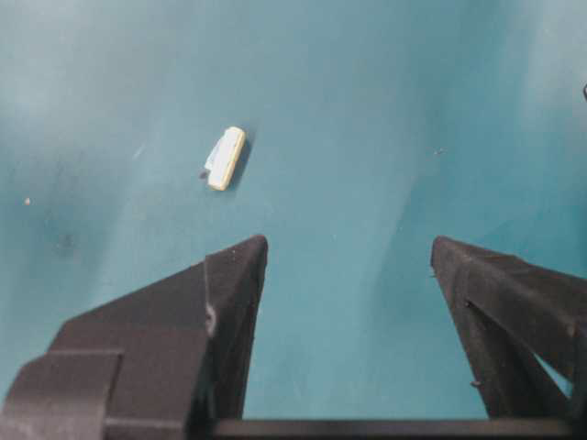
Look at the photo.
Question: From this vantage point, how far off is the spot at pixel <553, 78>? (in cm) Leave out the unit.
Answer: 24.0

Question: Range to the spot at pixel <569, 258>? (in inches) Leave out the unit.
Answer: 9.1

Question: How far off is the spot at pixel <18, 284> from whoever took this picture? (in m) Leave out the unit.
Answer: 0.214

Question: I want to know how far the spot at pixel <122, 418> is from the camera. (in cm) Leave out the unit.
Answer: 6.8

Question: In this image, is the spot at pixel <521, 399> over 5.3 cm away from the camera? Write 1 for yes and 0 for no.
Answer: 1

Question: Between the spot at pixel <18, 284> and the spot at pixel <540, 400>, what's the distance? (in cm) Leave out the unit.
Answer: 17.5

